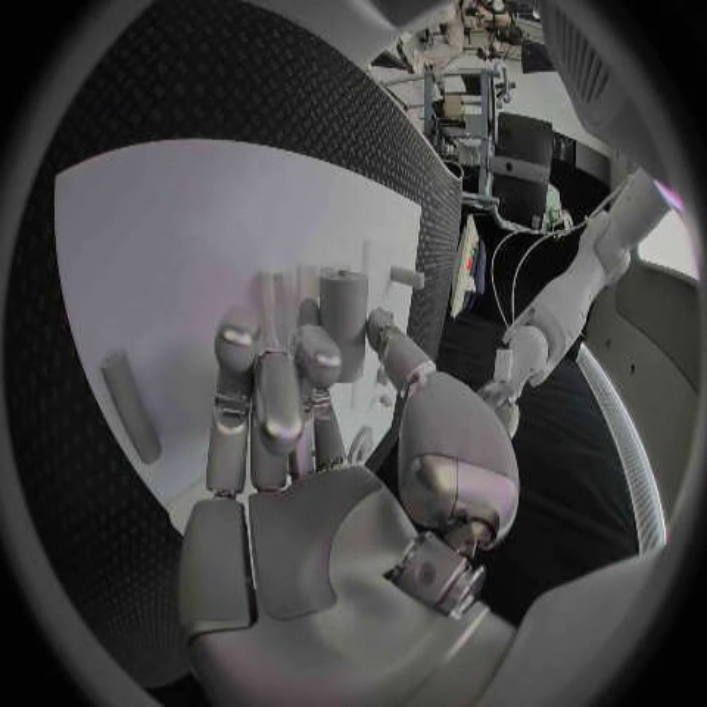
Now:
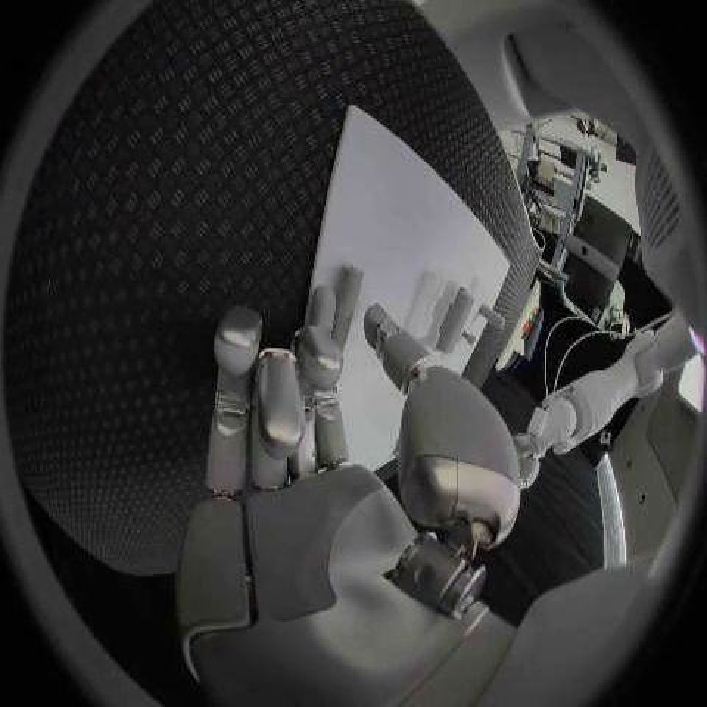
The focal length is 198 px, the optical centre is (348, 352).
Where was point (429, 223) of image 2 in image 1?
[232, 213]
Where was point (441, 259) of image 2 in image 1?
[283, 248]
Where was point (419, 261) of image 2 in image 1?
[238, 273]
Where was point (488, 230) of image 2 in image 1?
[367, 175]
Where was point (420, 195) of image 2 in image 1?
[197, 188]
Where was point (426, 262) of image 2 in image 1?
[254, 267]
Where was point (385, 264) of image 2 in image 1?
[177, 312]
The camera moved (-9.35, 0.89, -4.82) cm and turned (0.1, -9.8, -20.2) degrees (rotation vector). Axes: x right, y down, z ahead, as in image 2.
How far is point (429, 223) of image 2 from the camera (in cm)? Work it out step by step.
In image 1: (232, 213)
Lens distortion: too large to triangulate
Depth by eye ≈ 14.8 cm
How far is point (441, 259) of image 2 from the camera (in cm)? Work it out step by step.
In image 1: (283, 248)
Lens distortion: too large to triangulate
Depth by eye ≈ 17.8 cm
